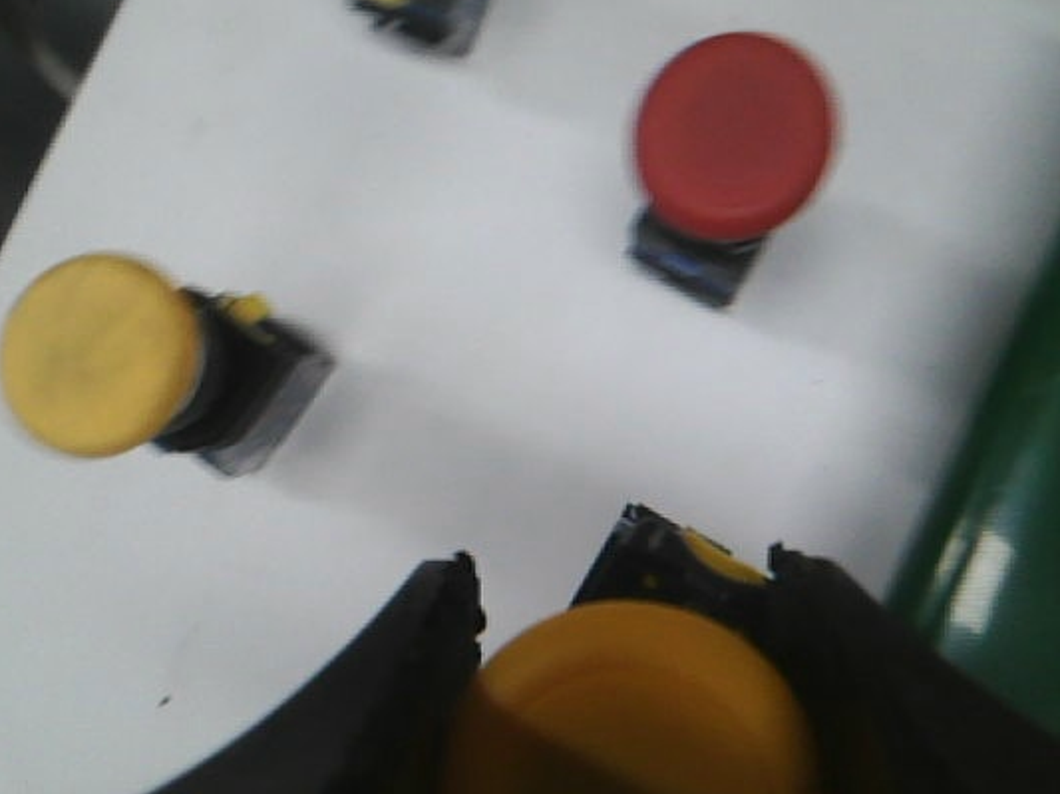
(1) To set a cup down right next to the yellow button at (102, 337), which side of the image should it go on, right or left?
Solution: Left.
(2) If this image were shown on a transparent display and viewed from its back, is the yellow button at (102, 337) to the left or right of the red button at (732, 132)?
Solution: Right.
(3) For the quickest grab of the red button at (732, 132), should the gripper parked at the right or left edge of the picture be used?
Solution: Right.
